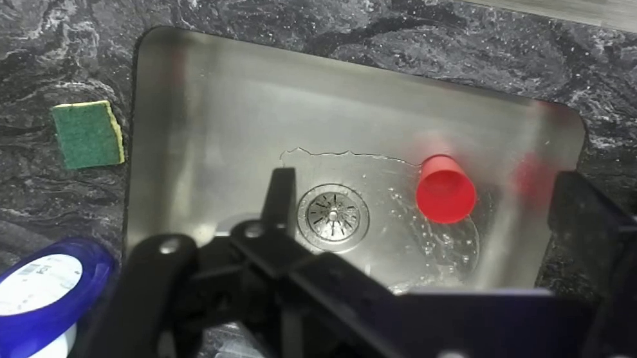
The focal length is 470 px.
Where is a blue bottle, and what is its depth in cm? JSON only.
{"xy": [15, 321], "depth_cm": 48.4}
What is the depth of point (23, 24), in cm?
54.8
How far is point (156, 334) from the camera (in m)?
0.082
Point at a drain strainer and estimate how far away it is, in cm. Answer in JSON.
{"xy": [332, 211], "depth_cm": 73.3}
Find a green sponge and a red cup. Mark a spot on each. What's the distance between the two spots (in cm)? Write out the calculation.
Green sponge: pixel (90, 138), depth ≈ 56.7 cm
Red cup: pixel (444, 195), depth ≈ 62.4 cm
Gap in the image plane ≈ 44.4 cm
Depth gap = 62.4 - 56.7 = 5.7 cm
Total distance = sqrt(gap in the image plane^2 + depth gap^2) = sqrt(44.4^2 + 5.7^2) = 44.8 cm
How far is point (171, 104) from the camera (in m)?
0.671
